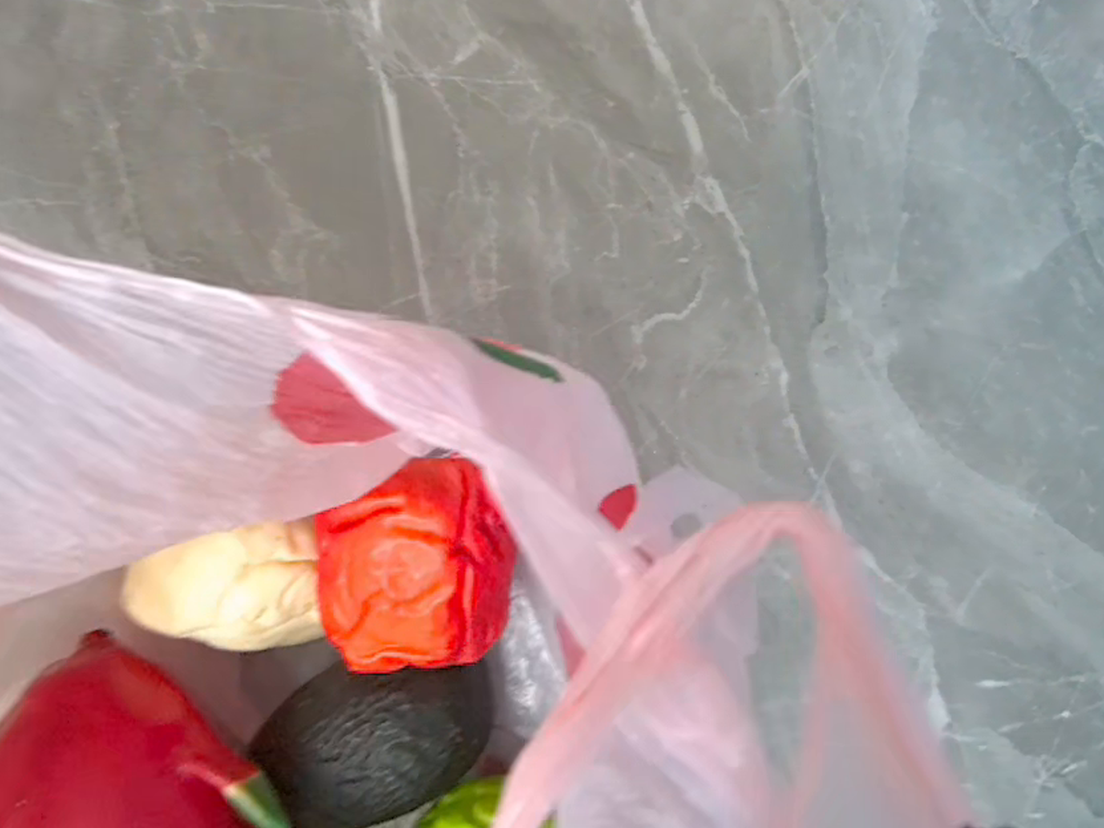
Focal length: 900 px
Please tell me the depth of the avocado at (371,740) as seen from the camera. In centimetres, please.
29.4 centimetres

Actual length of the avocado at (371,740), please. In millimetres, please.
78 millimetres

